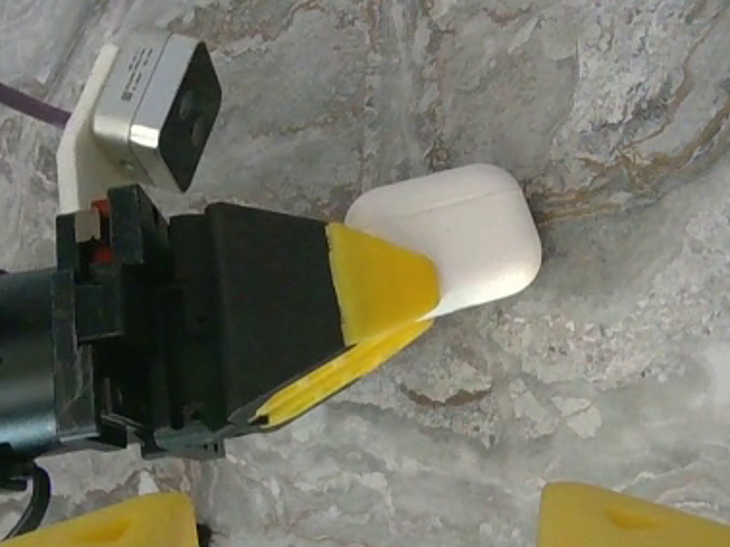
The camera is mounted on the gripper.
pixel column 260, row 220 z-depth: 204 millimeters
pixel column 638, row 64 camera depth: 226 millimeters
depth at pixel column 438, row 262: 230 millimeters
distance from camera to pixel column 149, row 286: 198 millimeters
nearer item, pixel column 97, row 538 vs pixel column 388, row 110: pixel column 97, row 538
distance from camera to pixel column 405, row 43: 289 millimeters
